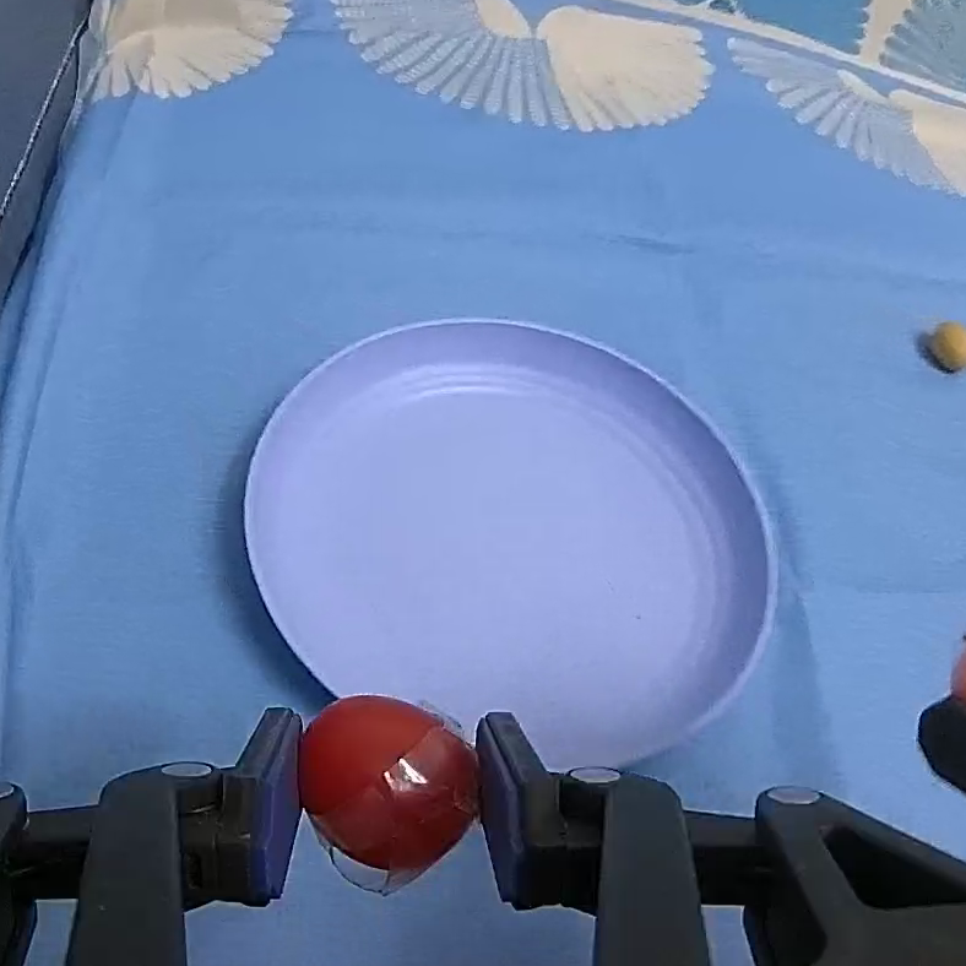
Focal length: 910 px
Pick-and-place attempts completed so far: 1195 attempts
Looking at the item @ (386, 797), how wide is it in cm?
Around 2.8 cm
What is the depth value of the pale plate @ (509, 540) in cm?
Around 34.7 cm
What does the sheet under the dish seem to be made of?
Fabric
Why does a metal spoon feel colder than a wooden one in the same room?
Metal conducts heat away from your hand faster than wood does, so it feels colder even at the same temperature.
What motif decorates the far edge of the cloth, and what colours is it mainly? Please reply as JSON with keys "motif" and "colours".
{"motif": "seashells", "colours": ["cream", "pale blue"]}
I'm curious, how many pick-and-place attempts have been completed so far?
So far, 1195 attempts have been completed.
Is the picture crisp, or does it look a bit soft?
It looks a bit soft and grainy, with fine details slightly smeared.
